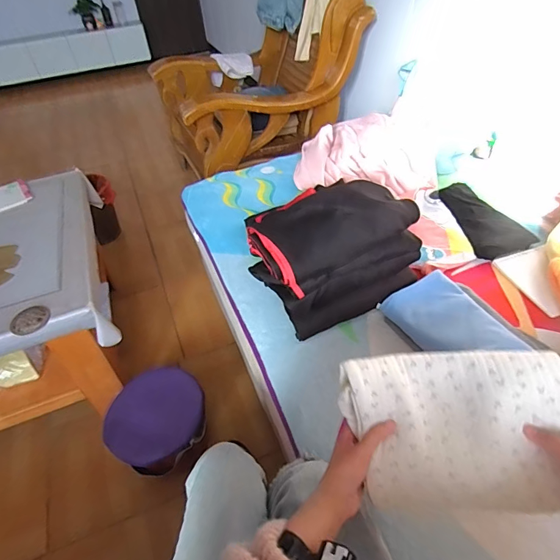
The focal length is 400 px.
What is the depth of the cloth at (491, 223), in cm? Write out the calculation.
Endpoints: (439, 189), (524, 250)
Actual size ≈ 26.0 cm
Size in pixels = √((524 - 439)² + (250 - 189)²) = 105 px
Depth = focal length × actual size / size in pixels = 400 × 26.0 / 105 = 99.0 cm
